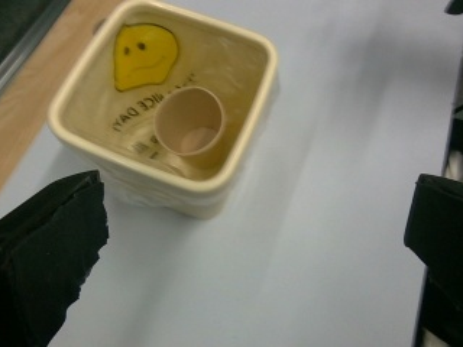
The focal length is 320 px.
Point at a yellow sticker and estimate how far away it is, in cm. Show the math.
Location: (145, 42)
Endpoints: (146, 25), (146, 84)
Span in the image = 84 − 25 = 59 px
Actual span ≈ 6.3 cm
Depth = focal length × actual span / span in the image = 320 × 6.3 / 59 = 34.2 cm
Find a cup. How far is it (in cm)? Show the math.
Location: (190, 114)
Endpoints: (189, 87), (189, 162)
Span in the image = 162 − 87 = 75 px
Actual span ≈ 7.9 cm
Depth = focal length × actual span / span in the image = 320 × 7.9 / 75 = 33.7 cm
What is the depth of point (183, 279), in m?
0.350
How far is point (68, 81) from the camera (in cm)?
26.1
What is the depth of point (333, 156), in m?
0.401
